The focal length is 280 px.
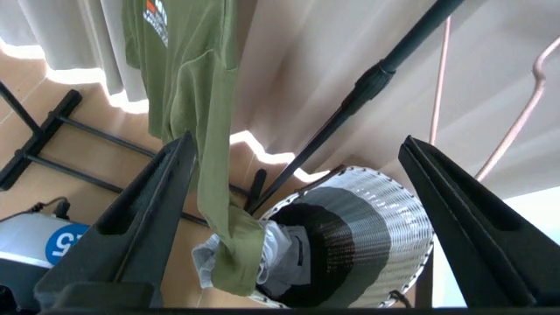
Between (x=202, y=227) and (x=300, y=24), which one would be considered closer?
(x=300, y=24)

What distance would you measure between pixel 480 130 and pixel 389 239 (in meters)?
0.401

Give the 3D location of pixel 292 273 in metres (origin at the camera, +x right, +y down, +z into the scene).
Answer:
(0.046, 0.393, 0.976)

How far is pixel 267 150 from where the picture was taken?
1.145 m

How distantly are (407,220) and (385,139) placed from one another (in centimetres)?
26.4

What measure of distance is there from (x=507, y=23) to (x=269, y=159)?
0.797 meters

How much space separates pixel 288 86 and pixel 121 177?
61.7cm

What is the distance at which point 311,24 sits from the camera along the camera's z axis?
0.618m

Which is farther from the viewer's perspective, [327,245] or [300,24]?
[327,245]

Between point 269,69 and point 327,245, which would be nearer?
point 269,69

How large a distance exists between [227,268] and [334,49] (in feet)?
1.697

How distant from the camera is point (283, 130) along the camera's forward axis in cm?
100.8

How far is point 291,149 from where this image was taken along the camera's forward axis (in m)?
1.094

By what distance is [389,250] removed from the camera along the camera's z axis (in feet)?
2.736

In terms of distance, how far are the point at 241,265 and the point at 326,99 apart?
51.1 cm

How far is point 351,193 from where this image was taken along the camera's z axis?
88.2 cm

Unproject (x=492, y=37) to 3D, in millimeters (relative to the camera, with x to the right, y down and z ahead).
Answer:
(419, -239, 559)

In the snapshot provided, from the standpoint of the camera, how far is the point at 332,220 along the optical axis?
1023mm

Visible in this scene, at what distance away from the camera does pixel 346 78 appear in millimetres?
725

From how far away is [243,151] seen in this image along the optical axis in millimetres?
1100

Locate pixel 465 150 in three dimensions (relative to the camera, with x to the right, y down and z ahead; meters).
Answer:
(0.577, -0.026, 0.883)
